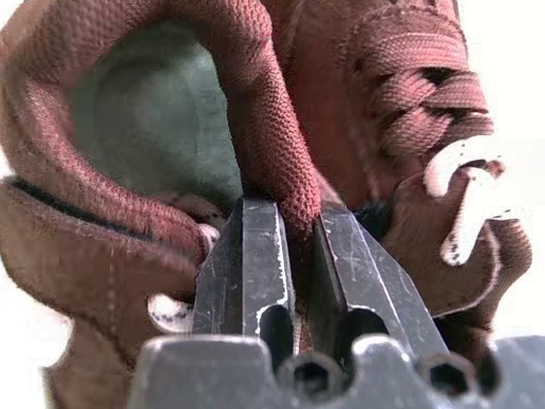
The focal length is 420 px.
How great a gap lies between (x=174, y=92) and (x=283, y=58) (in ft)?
0.096

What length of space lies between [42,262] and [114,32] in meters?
0.049

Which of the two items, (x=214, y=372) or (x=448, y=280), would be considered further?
(x=448, y=280)

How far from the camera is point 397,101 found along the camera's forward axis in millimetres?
93

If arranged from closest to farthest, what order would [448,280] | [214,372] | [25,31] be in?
1. [214,372]
2. [25,31]
3. [448,280]

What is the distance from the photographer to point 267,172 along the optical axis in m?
0.085

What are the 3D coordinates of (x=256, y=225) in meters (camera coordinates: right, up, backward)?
(-0.003, -0.004, -0.076)

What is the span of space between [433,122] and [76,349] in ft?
0.309

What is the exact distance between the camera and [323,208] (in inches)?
3.50

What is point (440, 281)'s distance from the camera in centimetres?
9.6

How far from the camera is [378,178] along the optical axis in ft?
0.330

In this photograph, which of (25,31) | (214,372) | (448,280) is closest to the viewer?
(214,372)

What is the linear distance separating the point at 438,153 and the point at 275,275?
2.08 inches

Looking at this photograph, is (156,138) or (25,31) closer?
(25,31)

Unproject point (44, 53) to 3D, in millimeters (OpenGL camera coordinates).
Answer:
(-38, 25, -67)

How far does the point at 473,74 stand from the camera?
0.327 ft

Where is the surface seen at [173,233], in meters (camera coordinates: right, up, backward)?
(-0.021, -0.006, -0.087)

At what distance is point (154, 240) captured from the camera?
0.277 ft

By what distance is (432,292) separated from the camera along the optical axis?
96 mm

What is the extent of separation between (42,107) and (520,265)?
0.364ft

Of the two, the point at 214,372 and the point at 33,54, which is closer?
the point at 214,372

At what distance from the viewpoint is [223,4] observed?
0.072 m

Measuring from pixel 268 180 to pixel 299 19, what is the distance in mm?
44
